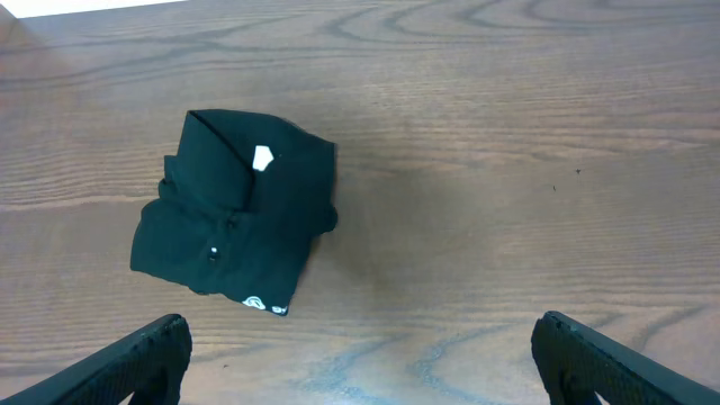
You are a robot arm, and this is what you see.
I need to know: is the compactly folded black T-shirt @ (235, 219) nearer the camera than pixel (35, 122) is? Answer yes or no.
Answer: Yes
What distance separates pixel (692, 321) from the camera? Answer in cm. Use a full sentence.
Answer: From the viewpoint of this photo, pixel (692, 321) is 36.0 centimetres away.
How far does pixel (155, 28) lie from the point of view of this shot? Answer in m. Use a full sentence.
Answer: From the lens, pixel (155, 28) is about 0.568 metres away.
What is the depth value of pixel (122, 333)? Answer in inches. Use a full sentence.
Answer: The distance from the camera to pixel (122, 333) is 15.4 inches.
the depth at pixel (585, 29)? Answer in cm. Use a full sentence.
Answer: Seen from the camera, pixel (585, 29) lies at a depth of 50.9 centimetres.
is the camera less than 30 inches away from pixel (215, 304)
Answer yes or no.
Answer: Yes
